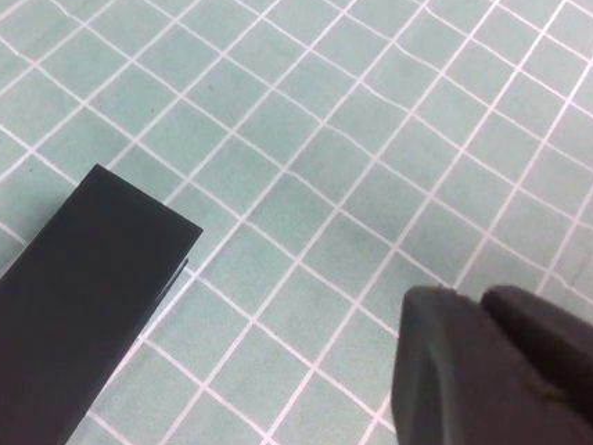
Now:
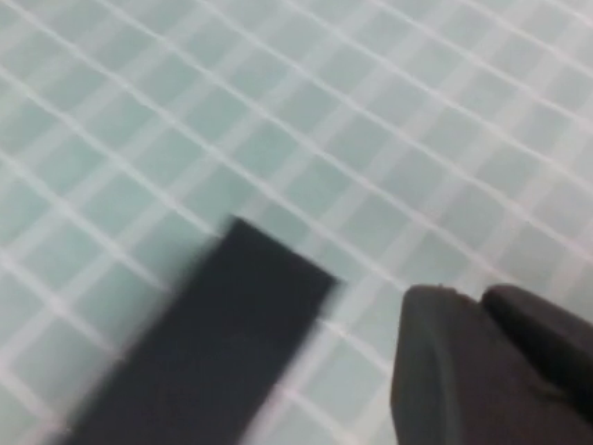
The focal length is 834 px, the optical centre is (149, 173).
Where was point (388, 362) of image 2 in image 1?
[252, 312]
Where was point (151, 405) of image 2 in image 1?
[3, 360]
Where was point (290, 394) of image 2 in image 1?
[148, 342]
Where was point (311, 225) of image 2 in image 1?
[178, 176]
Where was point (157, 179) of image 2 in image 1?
[19, 128]
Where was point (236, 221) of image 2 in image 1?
[96, 168]
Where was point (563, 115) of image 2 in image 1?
[426, 70]
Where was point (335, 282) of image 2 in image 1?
[198, 231]
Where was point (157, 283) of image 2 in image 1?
[16, 236]
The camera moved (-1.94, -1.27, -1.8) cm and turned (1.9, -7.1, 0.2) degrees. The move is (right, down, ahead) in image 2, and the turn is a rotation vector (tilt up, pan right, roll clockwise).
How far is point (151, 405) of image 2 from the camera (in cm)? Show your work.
Same point in image 1: (3, 360)
Lens distortion: small
Without the rotation = (3, 360) rotated by (-1.9, 7.1, -0.2) degrees = (108, 387)
Disparity in x = 108 - 151 = -43 px
Pixels from centre = 108 - 149 = -41 px
Depth = (focal length * move right - pixels from centre * move ahead) / disparity = (834 * (-1.94) - (-41) * (-1.8)) / (-43) = (-1617.96 - 73.8) / (-43) = -1691.76 / (-43) = 39.3 cm
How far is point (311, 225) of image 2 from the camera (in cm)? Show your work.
Same point in image 1: (178, 176)
Lens distortion: small
Without the rotation = (178, 176) rotated by (-1.9, 7.1, -0.2) degrees = (283, 204)
Disparity in x = 283 - 311 = -28 px
Pixels from centre = 283 - 149 = 134 px
Depth = (focal length * move right - pixels from centre * move ahead) / disparity = (834 * (-1.94) - 134 * (-1.8)) / (-28) = (-1617.96 - (-241.2)) / (-28) = -1376.76 / (-28) = 49.2 cm
